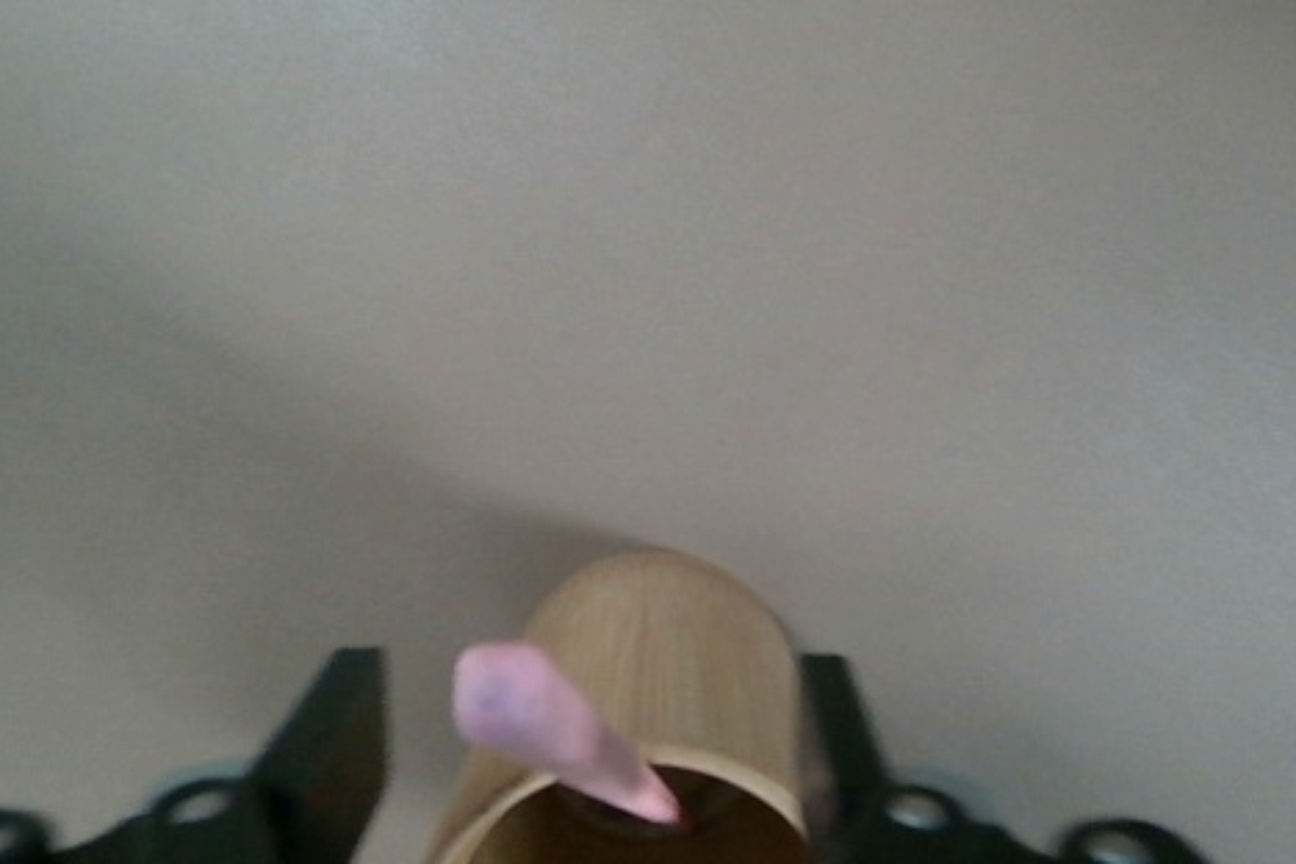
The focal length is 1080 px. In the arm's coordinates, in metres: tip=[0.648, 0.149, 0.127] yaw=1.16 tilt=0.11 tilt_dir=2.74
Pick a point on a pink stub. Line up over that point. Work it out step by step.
Pink stub: at (516, 710)
Going straight down, the gripper lands at: (598, 704)
Error right in the image ≈ -0.004 m
Error up in the image ≈ 0.026 m
Image right, in the arm's axes = (cos(yaw), sin(yaw)) = (cos(1.16), sin(1.16)) = (0.399, 0.917)
Image up, in the arm's axes = (-sin(yaw), cos(yaw)) = (-0.917, 0.399)
Move = error right · image right + error up · image up = -0.004 · (0.399, 0.917) + 0.026 · (-0.917, 0.399) = (-0.025, 0.007) m
Goal = tip + move = (0.648, 0.149) + (-0.025, 0.007) = (0.623, 0.156) m
Distance to move = √((-0.025)² + 0.007²) = 0.026 m
Lined up to begin with (within 0.02 m)? 0.026 ≥ 0.02, so no
